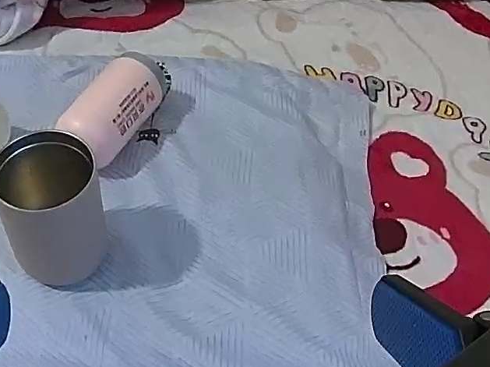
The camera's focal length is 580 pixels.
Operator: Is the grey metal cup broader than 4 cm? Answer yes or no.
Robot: Yes
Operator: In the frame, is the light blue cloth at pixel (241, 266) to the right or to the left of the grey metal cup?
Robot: Right
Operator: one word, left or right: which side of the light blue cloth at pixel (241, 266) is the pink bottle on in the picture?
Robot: Left
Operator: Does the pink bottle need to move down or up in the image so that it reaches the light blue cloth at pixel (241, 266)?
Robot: Down
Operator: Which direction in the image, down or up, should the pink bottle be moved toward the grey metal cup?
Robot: Down
